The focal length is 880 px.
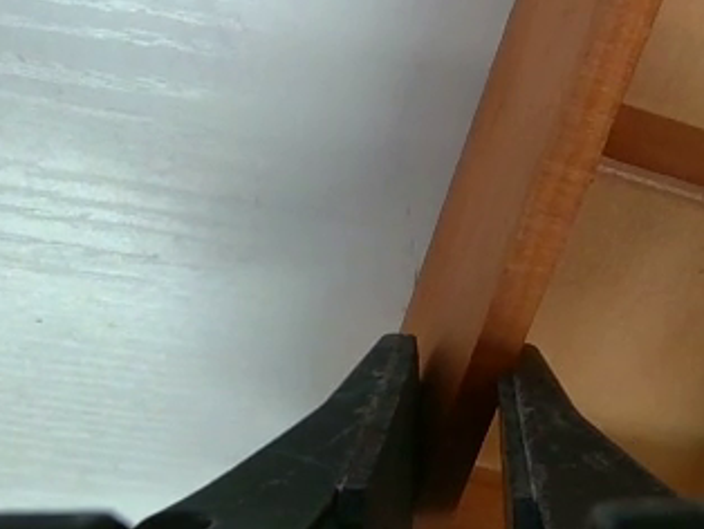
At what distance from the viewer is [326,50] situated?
0.515 feet

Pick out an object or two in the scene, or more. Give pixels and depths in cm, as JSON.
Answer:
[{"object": "tray", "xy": [572, 45], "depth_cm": 10.8}, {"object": "white bench", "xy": [86, 45], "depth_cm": 15.7}]

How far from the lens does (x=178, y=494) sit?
193mm

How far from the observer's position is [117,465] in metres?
0.191

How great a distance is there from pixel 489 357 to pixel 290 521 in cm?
5.0

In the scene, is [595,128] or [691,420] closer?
[595,128]

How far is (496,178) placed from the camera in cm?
12.9

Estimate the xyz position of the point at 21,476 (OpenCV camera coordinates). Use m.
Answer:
(-0.067, 0.043, 0.192)

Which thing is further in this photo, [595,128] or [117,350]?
[117,350]

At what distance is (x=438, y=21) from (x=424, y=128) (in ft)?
0.065

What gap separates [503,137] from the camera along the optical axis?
131mm

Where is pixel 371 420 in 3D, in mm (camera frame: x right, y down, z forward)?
(2, 18, 105)

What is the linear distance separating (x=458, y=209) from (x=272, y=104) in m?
0.039

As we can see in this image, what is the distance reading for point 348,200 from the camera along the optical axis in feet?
0.554

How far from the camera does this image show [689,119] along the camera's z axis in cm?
15.7

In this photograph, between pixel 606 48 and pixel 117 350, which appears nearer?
pixel 606 48

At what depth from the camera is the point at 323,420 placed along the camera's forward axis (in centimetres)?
10.6

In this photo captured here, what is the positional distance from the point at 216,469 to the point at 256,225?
0.055 m
